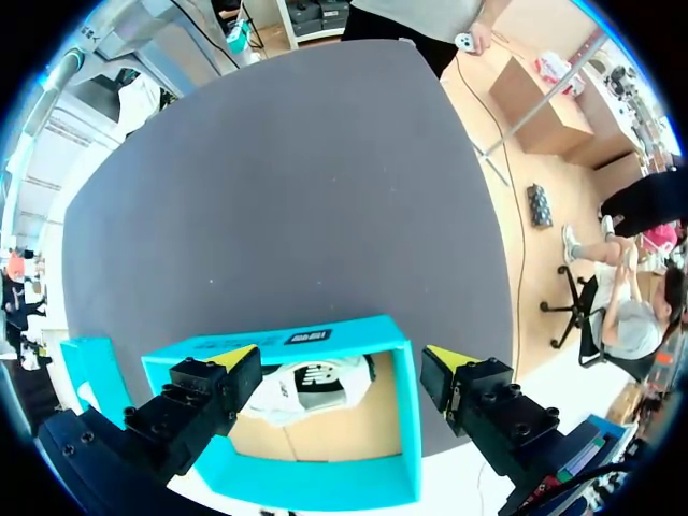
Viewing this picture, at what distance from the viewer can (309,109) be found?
36.4cm

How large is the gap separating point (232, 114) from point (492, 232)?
0.57 metres

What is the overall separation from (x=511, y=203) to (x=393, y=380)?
51.53 inches

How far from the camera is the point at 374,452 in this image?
31.9cm

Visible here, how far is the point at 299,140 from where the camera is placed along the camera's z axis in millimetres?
361

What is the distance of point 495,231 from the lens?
33.4cm

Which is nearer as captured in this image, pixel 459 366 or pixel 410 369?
pixel 459 366

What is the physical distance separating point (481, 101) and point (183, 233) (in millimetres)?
1846

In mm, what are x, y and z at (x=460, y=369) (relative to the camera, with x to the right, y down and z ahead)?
(46, 41, 73)

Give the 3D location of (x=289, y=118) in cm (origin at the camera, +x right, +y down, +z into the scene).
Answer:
(-10.1, -27.7, 36.5)

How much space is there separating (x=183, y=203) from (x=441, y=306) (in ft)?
1.71

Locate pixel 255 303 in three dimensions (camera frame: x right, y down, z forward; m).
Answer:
(-0.143, 0.066, 0.351)

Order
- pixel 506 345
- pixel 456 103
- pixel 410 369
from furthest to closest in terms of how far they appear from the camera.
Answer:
pixel 456 103
pixel 506 345
pixel 410 369

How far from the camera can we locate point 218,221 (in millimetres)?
362

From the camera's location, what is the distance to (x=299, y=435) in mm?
330

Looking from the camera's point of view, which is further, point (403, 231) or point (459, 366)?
point (403, 231)

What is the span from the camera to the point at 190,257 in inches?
14.29

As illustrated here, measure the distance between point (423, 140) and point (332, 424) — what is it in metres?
0.53

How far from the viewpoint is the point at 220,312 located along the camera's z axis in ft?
1.16

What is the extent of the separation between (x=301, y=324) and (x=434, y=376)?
0.925 feet

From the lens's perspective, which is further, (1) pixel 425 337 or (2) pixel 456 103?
(2) pixel 456 103

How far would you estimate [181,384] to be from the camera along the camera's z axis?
60mm

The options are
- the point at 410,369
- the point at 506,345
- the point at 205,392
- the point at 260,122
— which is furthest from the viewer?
the point at 260,122
